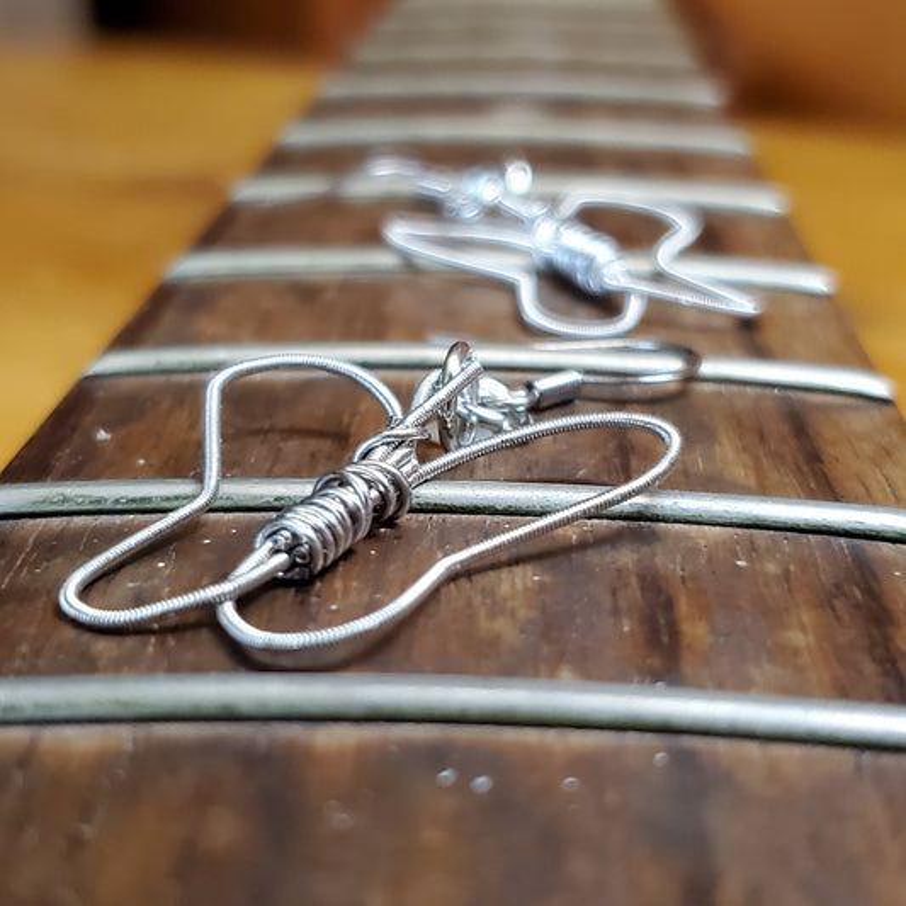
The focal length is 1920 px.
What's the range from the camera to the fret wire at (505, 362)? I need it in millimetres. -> 130 millimetres.
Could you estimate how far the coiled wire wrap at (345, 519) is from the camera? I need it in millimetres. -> 99 millimetres.
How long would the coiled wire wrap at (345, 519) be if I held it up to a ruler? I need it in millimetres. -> 32 millimetres.
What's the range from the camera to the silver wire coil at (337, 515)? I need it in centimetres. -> 9.8 centimetres.
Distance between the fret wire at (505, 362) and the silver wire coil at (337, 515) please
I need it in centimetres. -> 3.5 centimetres.
